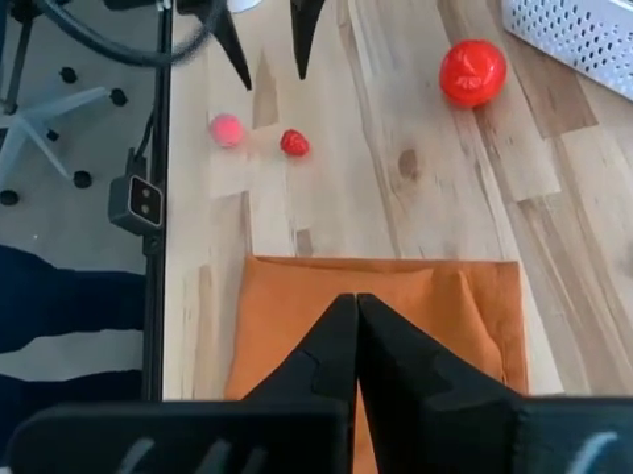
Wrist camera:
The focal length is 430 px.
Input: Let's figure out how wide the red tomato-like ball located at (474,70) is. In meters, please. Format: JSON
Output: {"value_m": 0.052}
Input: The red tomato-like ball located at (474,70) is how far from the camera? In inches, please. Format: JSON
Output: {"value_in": 13.8}
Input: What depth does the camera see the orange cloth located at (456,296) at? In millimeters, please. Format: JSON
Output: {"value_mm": 315}
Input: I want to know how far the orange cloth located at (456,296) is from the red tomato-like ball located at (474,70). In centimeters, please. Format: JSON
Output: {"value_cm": 18.7}
